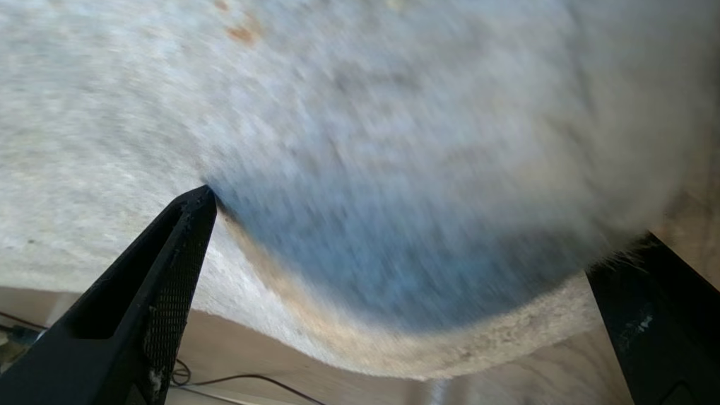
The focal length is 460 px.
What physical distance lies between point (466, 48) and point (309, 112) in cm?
4.9

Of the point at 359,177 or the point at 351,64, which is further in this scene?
the point at 359,177

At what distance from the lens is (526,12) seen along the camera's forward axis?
88mm

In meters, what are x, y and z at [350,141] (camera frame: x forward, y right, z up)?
(0.135, -0.003, 0.018)

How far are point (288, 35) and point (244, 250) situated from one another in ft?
0.432

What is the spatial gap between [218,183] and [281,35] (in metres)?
0.081

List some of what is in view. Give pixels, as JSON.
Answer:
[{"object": "rug", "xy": [393, 357]}]

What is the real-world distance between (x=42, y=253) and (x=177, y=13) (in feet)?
0.893

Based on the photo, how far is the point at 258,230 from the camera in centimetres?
19.3

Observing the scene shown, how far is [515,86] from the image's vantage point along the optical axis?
101 millimetres

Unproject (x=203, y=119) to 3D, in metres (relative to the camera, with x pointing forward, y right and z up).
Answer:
(0.142, -0.049, 0.026)

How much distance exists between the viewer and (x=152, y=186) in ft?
0.584

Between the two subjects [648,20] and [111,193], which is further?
[111,193]

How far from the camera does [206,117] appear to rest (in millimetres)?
141

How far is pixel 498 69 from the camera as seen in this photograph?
3.91 inches

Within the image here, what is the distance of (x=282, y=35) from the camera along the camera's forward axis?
0.106 metres

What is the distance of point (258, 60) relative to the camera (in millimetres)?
116

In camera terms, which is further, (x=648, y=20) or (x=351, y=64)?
(x=351, y=64)
